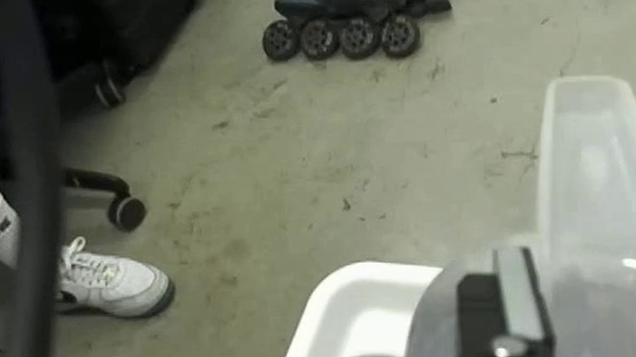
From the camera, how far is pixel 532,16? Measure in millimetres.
1865 millimetres or so.

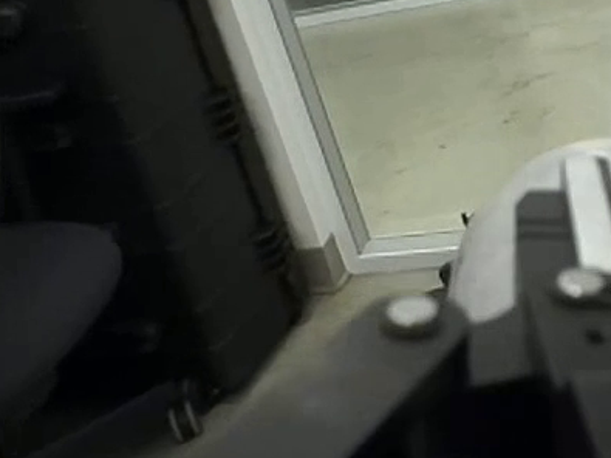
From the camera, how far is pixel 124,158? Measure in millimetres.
2016 millimetres or so.

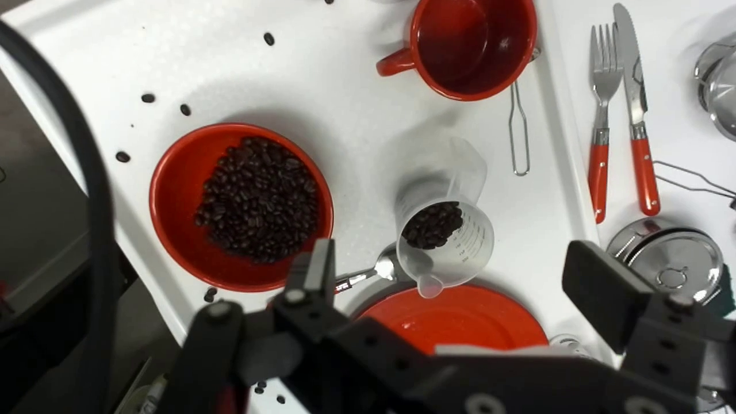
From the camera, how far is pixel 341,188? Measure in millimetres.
425 millimetres or so.

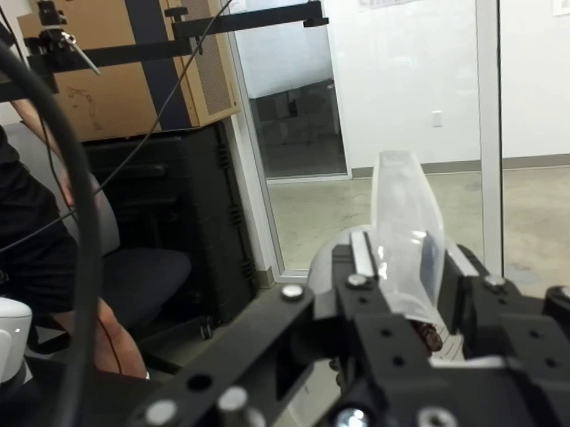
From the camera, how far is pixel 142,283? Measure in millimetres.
1617 millimetres or so.

